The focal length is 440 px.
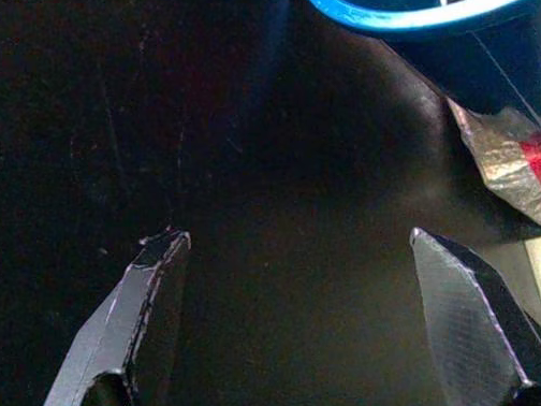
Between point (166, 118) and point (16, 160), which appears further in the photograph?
point (166, 118)

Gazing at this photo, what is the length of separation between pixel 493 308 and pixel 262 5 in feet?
1.00

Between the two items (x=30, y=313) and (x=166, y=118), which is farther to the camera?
(x=166, y=118)

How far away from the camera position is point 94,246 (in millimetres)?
162

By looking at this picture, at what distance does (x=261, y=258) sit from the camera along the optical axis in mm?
227

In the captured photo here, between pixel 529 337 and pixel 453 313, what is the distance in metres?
0.02

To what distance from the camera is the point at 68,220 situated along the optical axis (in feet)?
0.52

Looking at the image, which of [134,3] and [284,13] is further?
[284,13]

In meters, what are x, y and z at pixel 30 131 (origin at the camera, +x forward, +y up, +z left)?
(0.159, 0.027, 0.090)

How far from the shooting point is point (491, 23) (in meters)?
0.23

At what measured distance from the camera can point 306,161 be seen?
300mm

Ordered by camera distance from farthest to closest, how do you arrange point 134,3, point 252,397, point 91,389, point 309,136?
point 309,136 > point 134,3 > point 252,397 > point 91,389

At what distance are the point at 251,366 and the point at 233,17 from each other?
0.731ft

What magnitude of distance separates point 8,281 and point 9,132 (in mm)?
55

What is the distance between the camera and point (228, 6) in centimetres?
29.7

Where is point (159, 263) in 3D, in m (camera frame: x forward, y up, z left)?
(0.090, -0.013, 0.023)

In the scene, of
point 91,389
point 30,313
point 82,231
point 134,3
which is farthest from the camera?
point 134,3

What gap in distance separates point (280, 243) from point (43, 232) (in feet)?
0.42

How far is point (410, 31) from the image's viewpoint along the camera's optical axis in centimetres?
25.7

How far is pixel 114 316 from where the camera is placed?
77mm

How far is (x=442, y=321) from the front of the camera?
0.322 ft

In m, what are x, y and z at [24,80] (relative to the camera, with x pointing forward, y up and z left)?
(0.165, 0.048, 0.096)
